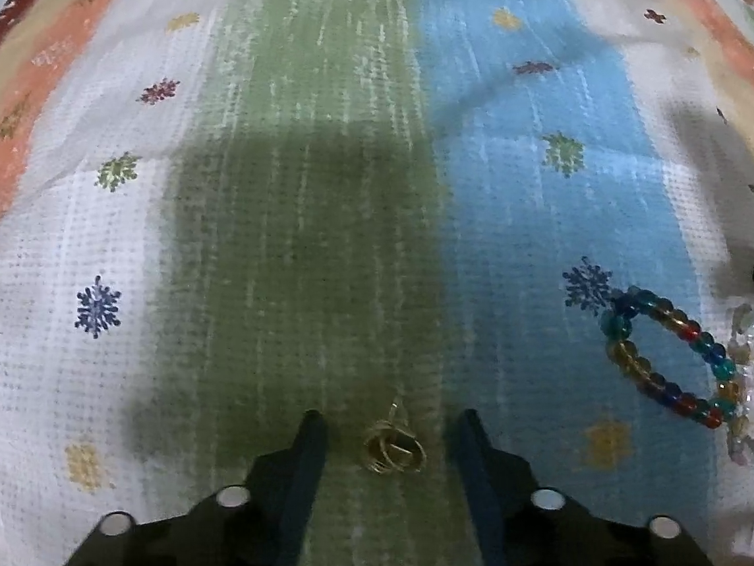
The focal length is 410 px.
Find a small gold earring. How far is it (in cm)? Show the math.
Pixel: (391, 447)
Opposite edges: (365, 456), (411, 432)
Size in the image = sqrt((411 - 365)^2 + (456 - 432)^2) = 52 px
True size ≈ 1.6 cm
Distance = focal length * true size / size in the image = 410 * 1.6 / 52 = 12.6 cm
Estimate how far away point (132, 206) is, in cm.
13.3
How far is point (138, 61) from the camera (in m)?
0.16
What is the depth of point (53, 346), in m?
0.12
